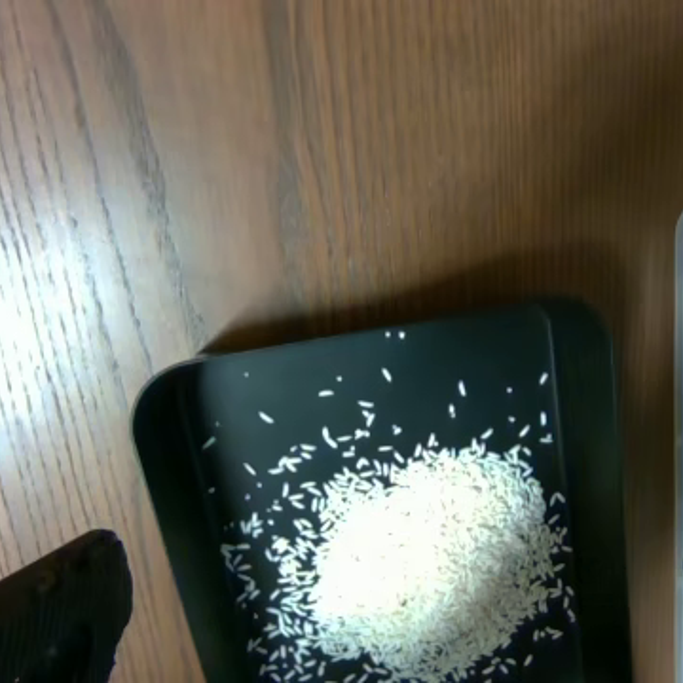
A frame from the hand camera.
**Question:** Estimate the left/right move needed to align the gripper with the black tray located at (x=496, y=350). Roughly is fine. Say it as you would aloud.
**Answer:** right: four centimetres

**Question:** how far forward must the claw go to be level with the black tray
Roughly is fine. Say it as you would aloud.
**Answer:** eighteen centimetres

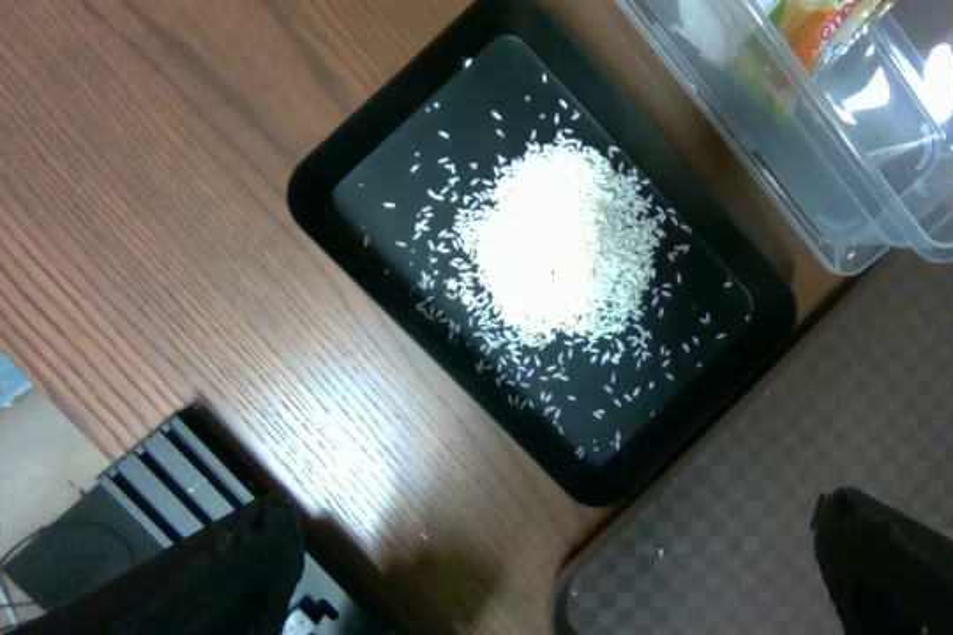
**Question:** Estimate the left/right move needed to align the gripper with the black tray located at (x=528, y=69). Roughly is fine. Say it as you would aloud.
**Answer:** left: two centimetres

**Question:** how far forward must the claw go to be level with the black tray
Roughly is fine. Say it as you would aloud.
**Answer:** thirty-three centimetres

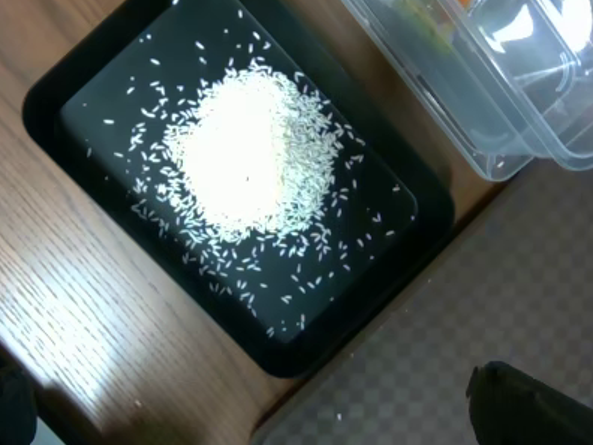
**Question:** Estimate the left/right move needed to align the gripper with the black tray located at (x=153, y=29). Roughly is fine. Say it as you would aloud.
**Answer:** left: seven centimetres

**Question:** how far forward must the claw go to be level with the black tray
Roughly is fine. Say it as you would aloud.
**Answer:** thirty-one centimetres

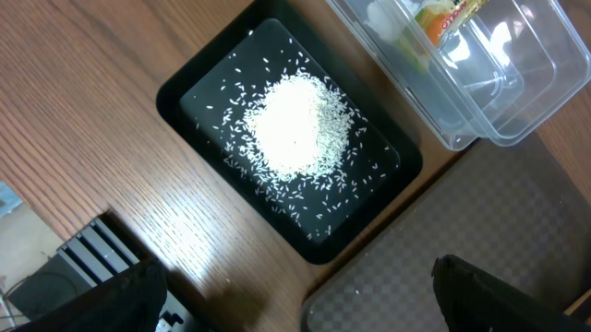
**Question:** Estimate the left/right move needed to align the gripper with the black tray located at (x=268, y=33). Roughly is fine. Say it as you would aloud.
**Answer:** left: four centimetres

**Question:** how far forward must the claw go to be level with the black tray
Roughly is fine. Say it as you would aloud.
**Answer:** thirty-three centimetres

